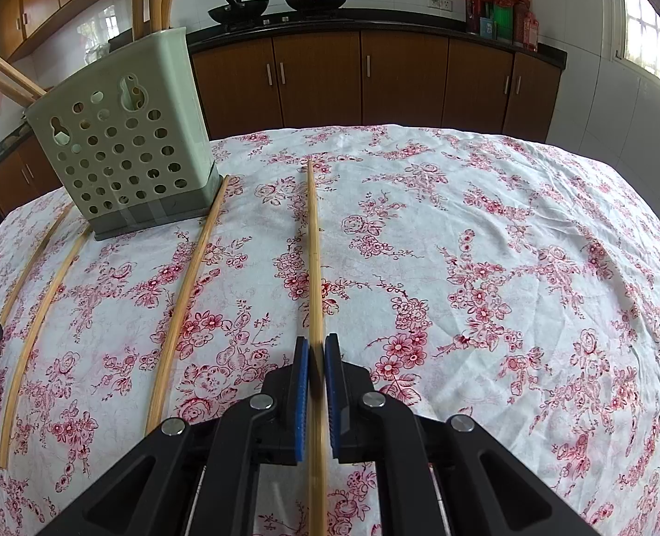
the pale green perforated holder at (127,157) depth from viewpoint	6.2 in.
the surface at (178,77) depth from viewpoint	5.3 in.
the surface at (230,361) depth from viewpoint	5.1 in.
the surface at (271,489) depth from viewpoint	3.5 in.
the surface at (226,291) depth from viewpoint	6.2 in.
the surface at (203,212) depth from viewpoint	8.2 in.
